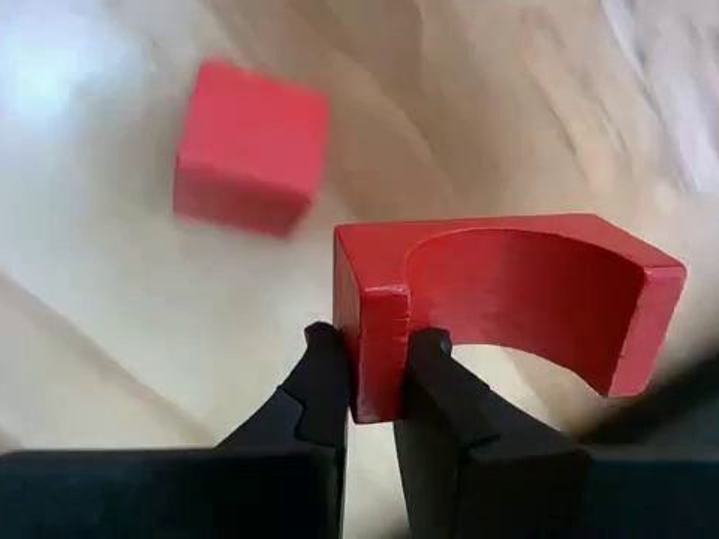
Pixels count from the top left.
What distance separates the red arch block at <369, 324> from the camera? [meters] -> 0.082
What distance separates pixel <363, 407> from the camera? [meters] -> 0.088
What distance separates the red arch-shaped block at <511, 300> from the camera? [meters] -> 0.112
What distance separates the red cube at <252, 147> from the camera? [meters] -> 0.105
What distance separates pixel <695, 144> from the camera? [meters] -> 0.141
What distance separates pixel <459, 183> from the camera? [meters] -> 0.133
